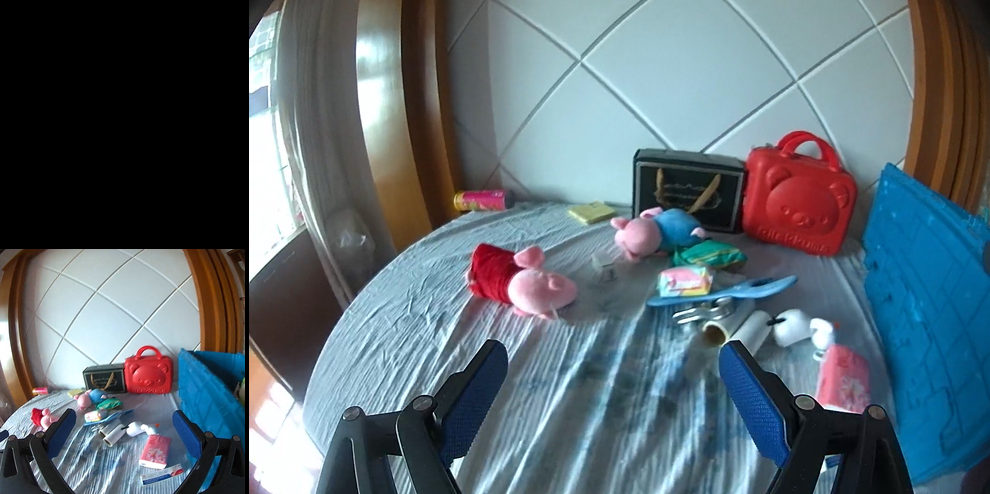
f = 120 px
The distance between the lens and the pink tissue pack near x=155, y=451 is 0.287 m.
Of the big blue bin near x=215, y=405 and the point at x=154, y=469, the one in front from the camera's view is the big blue bin near x=215, y=405.
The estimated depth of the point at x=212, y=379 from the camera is 0.192 m.
